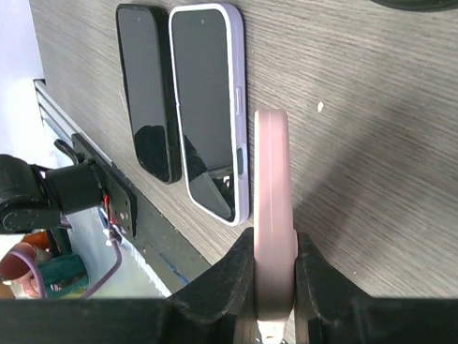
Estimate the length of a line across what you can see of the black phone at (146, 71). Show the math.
Physical span ≈ 14.8 cm
Edges: (140, 5), (158, 178)
Span in the image = √((158 - 140)² + (178 - 5)²) = 174 px
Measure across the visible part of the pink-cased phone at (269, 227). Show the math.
Physical span ≈ 1.2 cm
Edges: (255, 227), (293, 227)
Span in the image = 293 - 255 = 38 px
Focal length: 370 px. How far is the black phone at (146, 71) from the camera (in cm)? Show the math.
Distance from the camera = focal length · physical span / span in the image = 370 · 14.8 / 174 = 31.5 cm
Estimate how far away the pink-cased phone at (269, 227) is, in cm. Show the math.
Distance from the camera = focal length · physical span / span in the image = 370 · 1.2 / 38 = 11.7 cm
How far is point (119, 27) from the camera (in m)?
0.318
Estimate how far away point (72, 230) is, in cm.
76.7
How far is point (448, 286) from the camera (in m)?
0.171
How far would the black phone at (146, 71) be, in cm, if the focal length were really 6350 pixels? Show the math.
Distance from the camera = focal length · physical span / span in the image = 6350 · 14.8 / 174 = 540.1 cm
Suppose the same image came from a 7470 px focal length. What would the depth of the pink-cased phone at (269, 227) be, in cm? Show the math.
Distance from the camera = focal length · physical span / span in the image = 7470 · 1.2 / 38 = 235.9 cm
